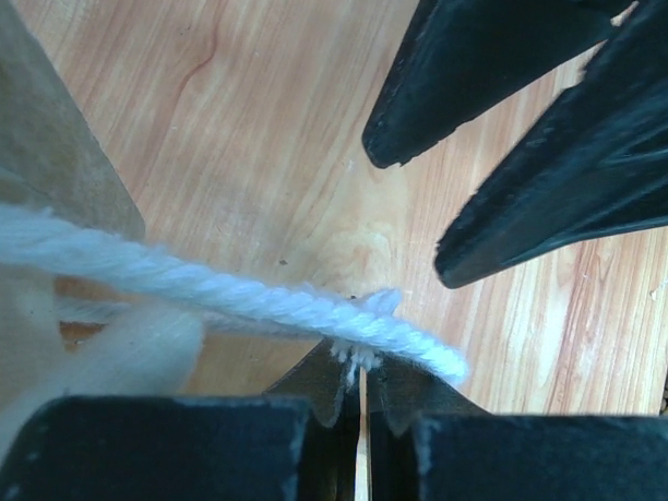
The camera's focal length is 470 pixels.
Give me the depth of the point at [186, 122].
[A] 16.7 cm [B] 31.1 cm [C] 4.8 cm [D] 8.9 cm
A
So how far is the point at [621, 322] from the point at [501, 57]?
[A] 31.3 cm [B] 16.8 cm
B
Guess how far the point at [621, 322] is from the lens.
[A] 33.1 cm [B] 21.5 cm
B
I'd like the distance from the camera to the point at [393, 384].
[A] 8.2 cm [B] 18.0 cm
A
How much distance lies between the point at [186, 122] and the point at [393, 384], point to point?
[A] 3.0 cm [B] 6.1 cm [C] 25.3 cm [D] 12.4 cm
D
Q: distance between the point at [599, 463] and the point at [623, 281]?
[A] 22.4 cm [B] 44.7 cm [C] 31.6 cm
A
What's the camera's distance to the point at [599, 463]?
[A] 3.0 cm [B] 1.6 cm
A
